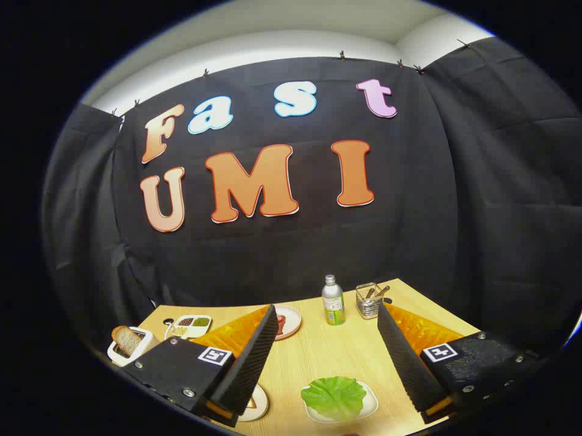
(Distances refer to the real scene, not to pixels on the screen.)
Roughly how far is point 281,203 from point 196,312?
24.00 inches

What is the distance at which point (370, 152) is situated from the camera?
27.99 inches

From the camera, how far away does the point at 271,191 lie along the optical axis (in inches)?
29.29

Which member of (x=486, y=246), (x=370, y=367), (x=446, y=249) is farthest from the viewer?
(x=446, y=249)

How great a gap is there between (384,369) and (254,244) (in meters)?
0.658

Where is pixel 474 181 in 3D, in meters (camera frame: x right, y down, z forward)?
(0.725, -0.187, 0.532)

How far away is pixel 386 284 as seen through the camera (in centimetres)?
72.5

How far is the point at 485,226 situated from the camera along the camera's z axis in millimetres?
490

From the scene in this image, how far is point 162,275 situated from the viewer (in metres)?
0.863

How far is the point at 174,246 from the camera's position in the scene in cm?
81.7

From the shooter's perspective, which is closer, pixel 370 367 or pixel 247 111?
pixel 370 367

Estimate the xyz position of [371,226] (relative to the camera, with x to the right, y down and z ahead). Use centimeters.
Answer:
(31.9, 3.9, 74.1)

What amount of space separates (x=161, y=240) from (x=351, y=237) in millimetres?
885

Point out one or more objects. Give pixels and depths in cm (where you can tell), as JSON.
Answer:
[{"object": "leafy greens", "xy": [334, 396]}, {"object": "wooden table", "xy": [327, 352], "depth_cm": 39.8}, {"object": "small plate", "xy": [259, 405]}, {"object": "divided dish", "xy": [189, 326], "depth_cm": 51.7}, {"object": "wire holder", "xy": [368, 300]}, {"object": "round plate", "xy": [290, 321], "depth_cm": 56.4}]

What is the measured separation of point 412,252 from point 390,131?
0.616m

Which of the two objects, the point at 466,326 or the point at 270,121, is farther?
the point at 270,121

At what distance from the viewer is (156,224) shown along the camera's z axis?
806 millimetres

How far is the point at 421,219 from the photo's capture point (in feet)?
2.286
